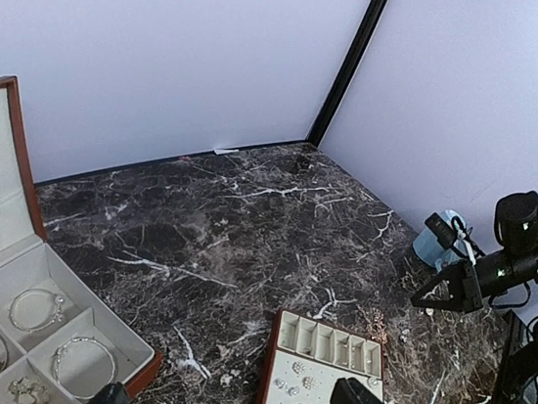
Prompt: Would cropping away the left half of this picture keep the mixed jewelry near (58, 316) in view?
Response: no

Prompt: To put the mixed jewelry dead centre, is aiming the camera a bit more to the right the correct fix?
Response: no

